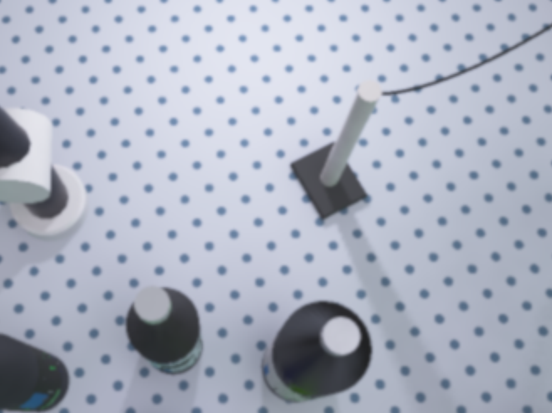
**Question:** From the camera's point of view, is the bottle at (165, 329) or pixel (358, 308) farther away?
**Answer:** pixel (358, 308)

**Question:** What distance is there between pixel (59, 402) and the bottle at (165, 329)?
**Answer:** around 11.1 inches

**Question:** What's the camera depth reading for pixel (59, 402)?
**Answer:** around 30.3 inches

